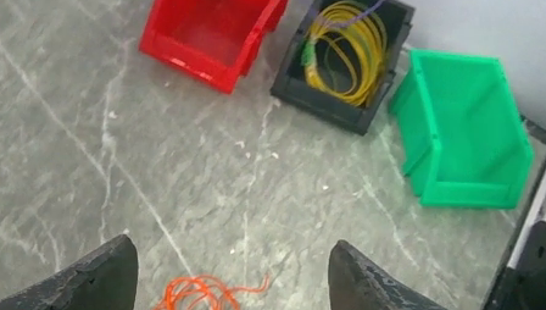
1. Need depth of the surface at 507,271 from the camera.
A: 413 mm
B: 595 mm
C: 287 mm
B
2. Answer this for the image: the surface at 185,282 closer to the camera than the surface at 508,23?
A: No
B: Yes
B
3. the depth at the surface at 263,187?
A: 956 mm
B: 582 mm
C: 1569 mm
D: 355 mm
B
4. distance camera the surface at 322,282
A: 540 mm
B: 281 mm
A
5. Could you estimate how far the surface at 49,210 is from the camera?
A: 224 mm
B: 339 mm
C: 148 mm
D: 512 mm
D
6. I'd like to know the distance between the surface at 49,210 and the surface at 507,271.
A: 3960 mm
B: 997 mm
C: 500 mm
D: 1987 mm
C
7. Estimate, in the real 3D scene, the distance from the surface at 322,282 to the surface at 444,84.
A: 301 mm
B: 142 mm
A
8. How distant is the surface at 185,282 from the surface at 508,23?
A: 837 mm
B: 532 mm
B
